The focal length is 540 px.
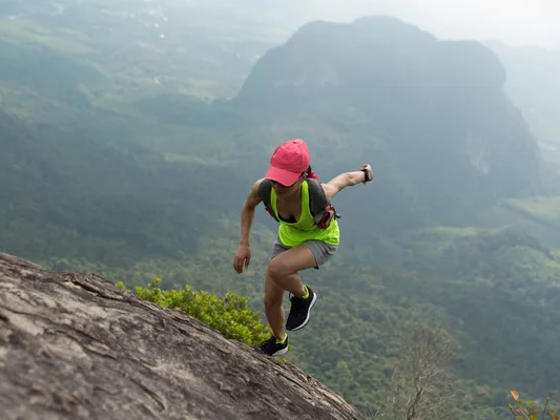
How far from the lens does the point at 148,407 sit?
183 inches

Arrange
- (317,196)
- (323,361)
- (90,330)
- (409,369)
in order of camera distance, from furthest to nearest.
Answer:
(323,361), (409,369), (317,196), (90,330)

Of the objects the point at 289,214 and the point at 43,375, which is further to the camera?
the point at 289,214

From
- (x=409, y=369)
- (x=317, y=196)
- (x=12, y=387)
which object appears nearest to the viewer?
(x=12, y=387)

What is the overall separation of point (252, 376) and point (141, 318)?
1.48 m

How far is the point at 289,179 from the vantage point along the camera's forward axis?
586 centimetres

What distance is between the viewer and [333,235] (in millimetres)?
6915

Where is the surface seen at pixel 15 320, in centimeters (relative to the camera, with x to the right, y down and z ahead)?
(-230, 96, 470)

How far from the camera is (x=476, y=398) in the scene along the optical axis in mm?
79132

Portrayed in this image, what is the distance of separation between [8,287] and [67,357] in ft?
3.30

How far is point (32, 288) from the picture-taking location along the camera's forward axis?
5.35 metres

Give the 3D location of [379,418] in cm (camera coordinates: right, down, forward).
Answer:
(719, 1503, 3921)

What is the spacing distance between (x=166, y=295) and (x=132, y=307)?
21.5ft

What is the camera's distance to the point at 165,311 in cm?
701

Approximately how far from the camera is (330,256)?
6.97 m

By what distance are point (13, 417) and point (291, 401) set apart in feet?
11.2

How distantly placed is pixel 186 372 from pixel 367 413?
147 feet

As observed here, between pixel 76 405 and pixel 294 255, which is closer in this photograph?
pixel 76 405

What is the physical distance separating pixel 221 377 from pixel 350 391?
6791 centimetres

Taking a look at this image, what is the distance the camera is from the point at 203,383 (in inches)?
216

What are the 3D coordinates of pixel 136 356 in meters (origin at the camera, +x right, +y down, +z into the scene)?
(-1.39, 1.42, 5.24)

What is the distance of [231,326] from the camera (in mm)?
11493

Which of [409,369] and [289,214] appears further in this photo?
[409,369]
